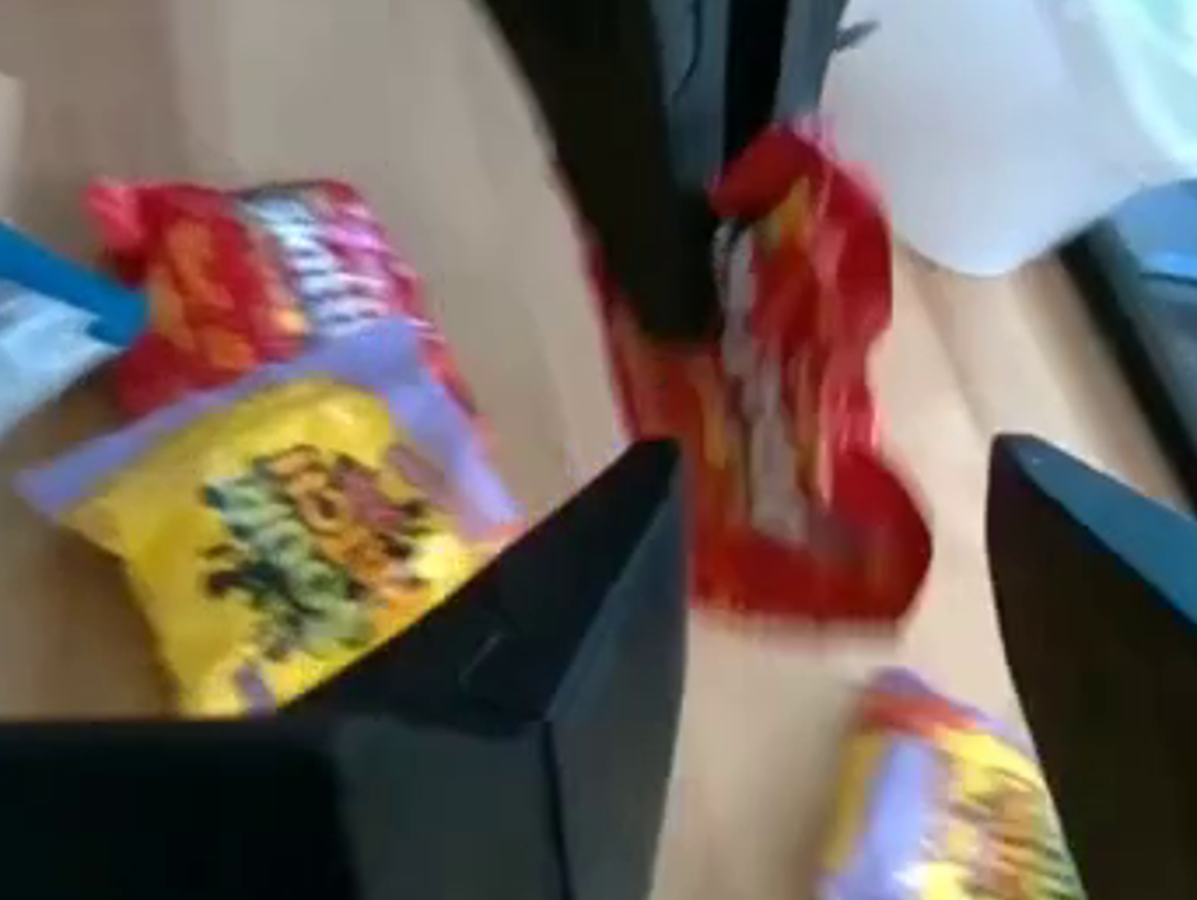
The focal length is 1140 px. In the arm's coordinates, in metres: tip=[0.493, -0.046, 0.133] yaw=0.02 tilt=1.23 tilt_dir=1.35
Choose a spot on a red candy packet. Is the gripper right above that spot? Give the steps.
Red candy packet: pixel (813, 544)
Spot straight below the gripper: (361, 889)
Error right in the picture ~ 0.020 m
Error up in the picture ~ 0.020 m
Picture right, in the arm's axes = (cos(yaw), sin(yaw)) = (cos(0.02), sin(0.02)) = (1.000, 0.020)
Picture up, in the arm's axes = (-sin(yaw), cos(yaw)) = (-0.020, 1.000)
Move = error right * picture right + error up * picture up = 0.020 * (1.000, 0.020) + 0.020 * (-0.020, 1.000) = (0.020, 0.020) m
Target = tip + move = (0.493, -0.046) + (0.020, 0.020) = (0.513, -0.026) m
Length of the move = sqrt(0.020**2 + 0.020**2) = 0.028 m
Lined up (within 0.02 m)? 0.028 >= 0.02, so no
